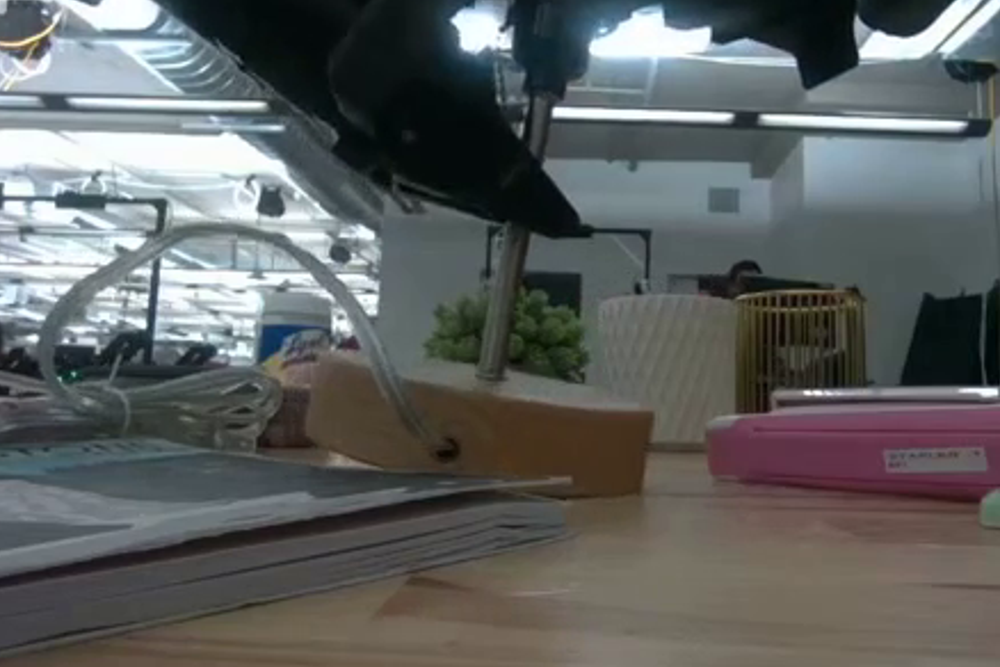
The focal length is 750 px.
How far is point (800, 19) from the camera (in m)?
0.407
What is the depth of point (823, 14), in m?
0.412
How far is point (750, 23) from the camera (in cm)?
40.0
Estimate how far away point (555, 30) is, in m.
0.420
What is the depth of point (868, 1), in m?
0.435
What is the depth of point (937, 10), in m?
0.430
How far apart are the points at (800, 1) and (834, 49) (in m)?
0.052
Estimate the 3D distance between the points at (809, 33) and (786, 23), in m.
0.022
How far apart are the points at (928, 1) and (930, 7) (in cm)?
1.0
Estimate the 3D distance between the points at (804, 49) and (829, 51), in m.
0.014
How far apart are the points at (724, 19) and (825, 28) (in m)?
0.070
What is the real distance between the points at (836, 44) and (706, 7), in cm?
10.3
